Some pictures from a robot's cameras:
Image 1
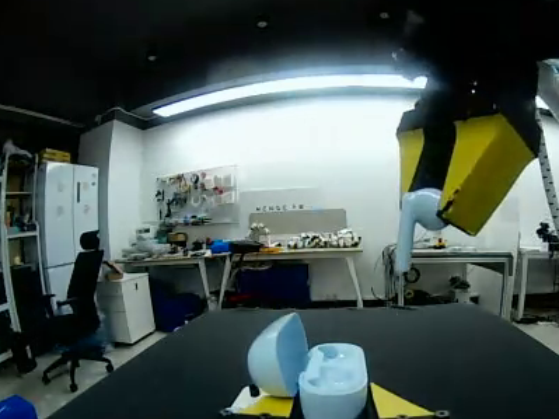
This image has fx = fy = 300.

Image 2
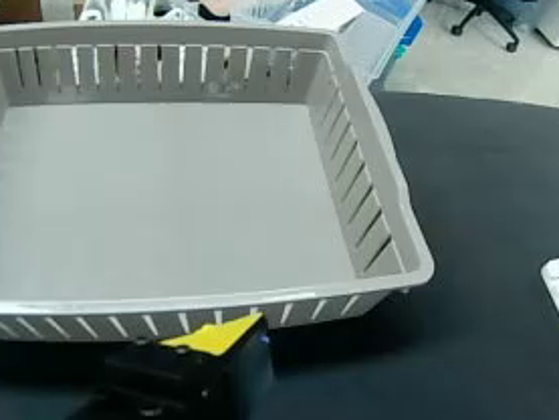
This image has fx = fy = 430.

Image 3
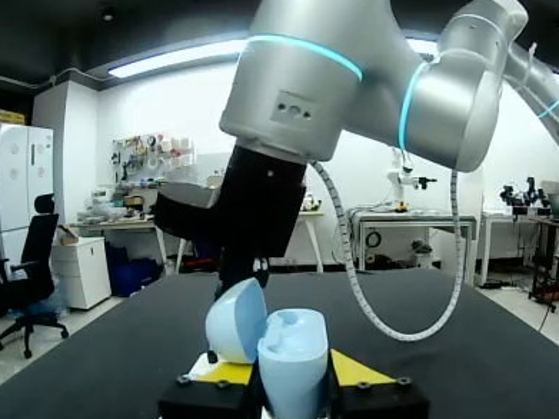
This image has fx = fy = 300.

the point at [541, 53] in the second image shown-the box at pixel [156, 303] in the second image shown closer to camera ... The box at pixel [156, 303] in the second image shown.
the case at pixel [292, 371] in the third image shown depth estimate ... 9 cm.
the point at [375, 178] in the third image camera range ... 301 cm.
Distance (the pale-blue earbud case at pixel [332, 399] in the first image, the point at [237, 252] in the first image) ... 263 cm.
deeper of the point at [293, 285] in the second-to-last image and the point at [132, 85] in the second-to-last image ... The point at [132, 85] in the second-to-last image.
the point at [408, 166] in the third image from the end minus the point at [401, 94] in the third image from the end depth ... -297 cm.
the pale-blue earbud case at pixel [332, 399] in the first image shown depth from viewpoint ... 7 cm.
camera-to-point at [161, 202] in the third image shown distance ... 22 cm.
